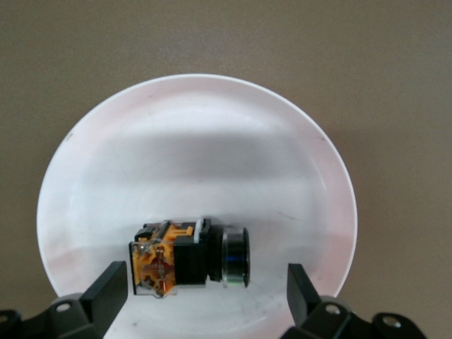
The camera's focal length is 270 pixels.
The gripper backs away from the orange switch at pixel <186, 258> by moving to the right.
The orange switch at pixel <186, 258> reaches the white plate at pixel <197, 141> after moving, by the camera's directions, 0.004 m right, 0.066 m up and 0.015 m forward.
